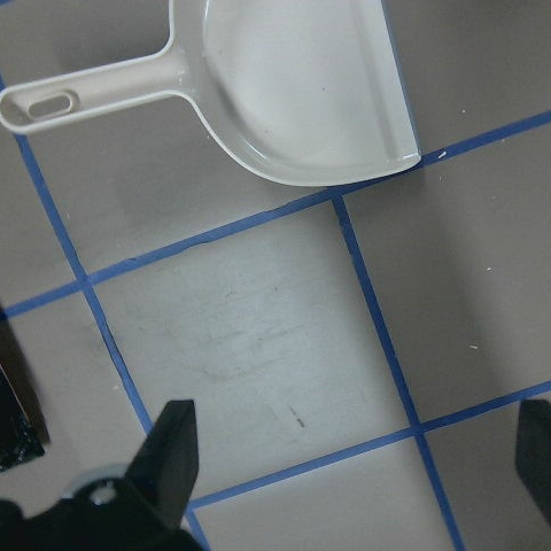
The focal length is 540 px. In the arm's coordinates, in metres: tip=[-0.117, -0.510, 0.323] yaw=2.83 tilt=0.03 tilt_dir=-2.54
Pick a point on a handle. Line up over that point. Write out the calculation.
Handle: at (53, 102)
Where the gripper would land: (333, 251)
Offset right in the picture ≈ -0.204 m
Offset up in the picture ≈ 0.122 m
Picture right, in the arm's axes = (cos(yaw), sin(yaw)) = (cos(2.83), sin(2.83)) = (-0.952, 0.307)
Picture up, in the arm's axes = (-sin(yaw), cos(yaw)) = (-0.307, -0.952)
Move = offset right × picture right + offset up × picture up = -0.204 × (-0.952, 0.307) + 0.122 × (-0.307, -0.952) = (0.157, -0.179) m
Goal = tip + move = (-0.117, -0.510) + (0.157, -0.179) = (0.040, -0.689) m
Length of the move = √(0.157² + (-0.179)²) = 0.238 m
Lined up already (within 0.02 m)? 0.238 ≥ 0.02, so no
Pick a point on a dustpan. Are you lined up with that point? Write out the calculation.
Dustpan: at (290, 83)
Where the gripper would land: (333, 251)
Offset right in the picture ≈ -0.034 m
Offset up in the picture ≈ 0.142 m
Picture right, in the arm's axes = (cos(yaw), sin(yaw)) = (cos(2.83), sin(2.83)) = (-0.952, 0.307)
Picture up, in the arm's axes = (-sin(yaw), cos(yaw)) = (-0.307, -0.952)
Move = offset right × picture right + offset up × picture up = -0.034 × (-0.952, 0.307) + 0.142 × (-0.307, -0.952) = (-0.011, -0.146) m
Goal = tip + move = (-0.117, -0.510) + (-0.011, -0.146) = (-0.128, -0.656) m
Length of the move = √((-0.011)² + (-0.146)²) = 0.146 m
Lined up (within 0.02 m)? 0.146 ≥ 0.02, so no
